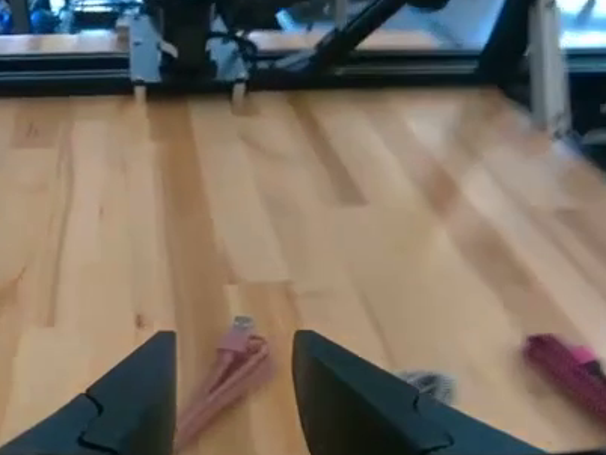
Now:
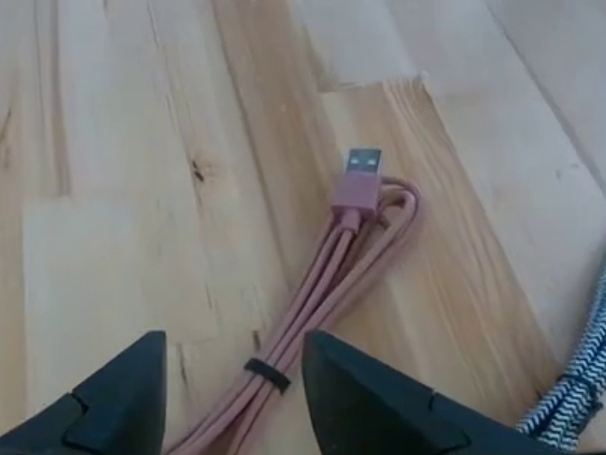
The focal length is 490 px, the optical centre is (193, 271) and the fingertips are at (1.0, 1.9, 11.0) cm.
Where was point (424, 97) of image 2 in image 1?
[291, 294]
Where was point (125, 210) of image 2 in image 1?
[89, 340]
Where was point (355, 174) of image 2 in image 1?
[234, 330]
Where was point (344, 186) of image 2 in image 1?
[227, 336]
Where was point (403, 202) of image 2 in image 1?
[260, 350]
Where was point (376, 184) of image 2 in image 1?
[245, 337]
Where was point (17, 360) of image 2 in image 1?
out of view
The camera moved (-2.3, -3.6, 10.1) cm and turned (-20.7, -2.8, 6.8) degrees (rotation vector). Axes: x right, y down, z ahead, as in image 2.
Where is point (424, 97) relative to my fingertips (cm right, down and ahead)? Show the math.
Same point in image 1: (291, 294)
Lens distortion: small
Without the rotation = (291, 294) rotated by (20.7, 2.8, -6.8) degrees = (314, 97)
Disparity in x = 314 − 424 = -110 px
Pixels from centre = 314 − 193 = 121 px
Depth = (focal length × move right − pixels from centre × move ahead) ÷ disparity = (490 × (-2.3) − 121 × 10.1) ÷ (-110) = (-1127 − 1222.1) ÷ (-110) = -2349.1 ÷ (-110) = 21.4 cm
Right of the camera ≈ 10.2 cm
Down from the camera ≈ -7.7 cm
Offset = (right, down, depth) − fingertips = (10.2, -7.7, 21.4) − (1.0, 1.9, 11.0) = (9.2, -9.6, 10.4) cm
If I closed now, would that point be between the fingertips? no
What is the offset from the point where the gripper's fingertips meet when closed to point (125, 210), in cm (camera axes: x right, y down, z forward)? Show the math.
Same point in image 1: (89, 340)
Lens distortion: small
Without the rotation = (89, 340) rotated by (20.7, 2.8, -6.8) degrees = (111, 172)
Disparity in y = 172 − 210 = -38 px
Pixels from centre = 172 − 271 = -99 px
Depth = (focal length × move down − pixels from centre × move ahead) ÷ disparity = (490 × (-3.6) − (-99) × 10.1) ÷ (-38) = (-1764 − (-999.9)) ÷ (-38) = -764.1 ÷ (-38) = 20.1 cm
Right of the camera = (x − centre x) × depth ÷ focal length = (125 − 193) × 20.1 ÷ 490 = -2.8 cm
Down from the camera = (y − centre y) × depth ÷ focal length = (210 − 271) × 20.1 ÷ 490 = -2.5 cm
Offset = (right, down, depth) − fingertips = (-2.8, -2.5, 20.1) − (1.0, 1.9, 11.0) = (-3.8, -4.4, 9.1) cm
If I closed now, would that point be between the fingertips? no
